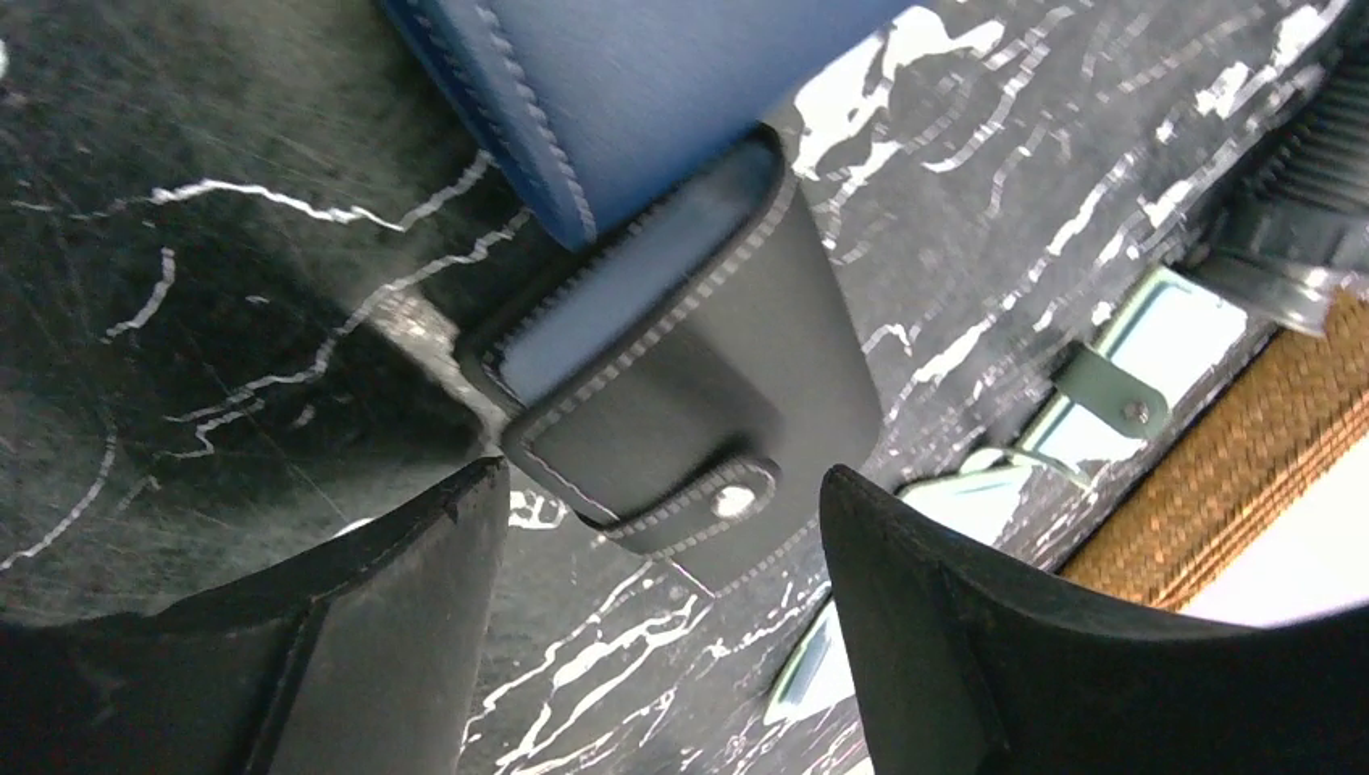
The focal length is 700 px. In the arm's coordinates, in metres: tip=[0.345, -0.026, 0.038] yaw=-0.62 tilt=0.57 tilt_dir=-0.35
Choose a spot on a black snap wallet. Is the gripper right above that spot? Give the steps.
Black snap wallet: pixel (672, 367)
Where the gripper would land: (660, 477)
Error right in the picture ≈ -0.001 m
Error up in the picture ≈ 0.035 m
Picture right, in the arm's axes = (cos(yaw), sin(yaw)) = (cos(-0.62), sin(-0.62)) = (0.814, -0.581)
Picture up, in the arm's axes = (-sin(yaw), cos(yaw)) = (0.581, 0.814)
Move = error right * picture right + error up * picture up = -0.001 * (0.814, -0.581) + 0.035 * (0.581, 0.814) = (0.020, 0.029) m
Goal = tip + move = (0.345, -0.026) + (0.020, 0.029) = (0.365, 0.003) m
Distance to move = sqrt(0.020^2 + 0.029^2) = 0.035 m
Lined up (within 0.02 m)? 0.035 >= 0.02, so no
